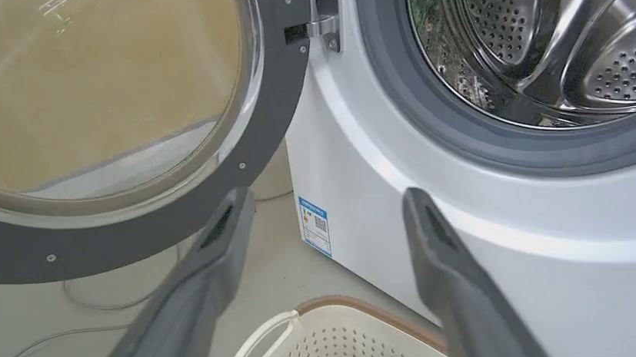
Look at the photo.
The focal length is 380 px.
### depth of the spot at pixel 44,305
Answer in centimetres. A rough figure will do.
69 centimetres.

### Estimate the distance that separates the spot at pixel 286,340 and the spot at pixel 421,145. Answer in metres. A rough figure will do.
0.28 metres.

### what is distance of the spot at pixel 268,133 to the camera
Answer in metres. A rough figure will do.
0.45 metres.

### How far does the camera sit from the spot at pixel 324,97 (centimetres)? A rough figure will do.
49 centimetres.

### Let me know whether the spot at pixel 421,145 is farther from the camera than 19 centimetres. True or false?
True.

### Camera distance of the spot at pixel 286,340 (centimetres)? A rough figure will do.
44 centimetres.

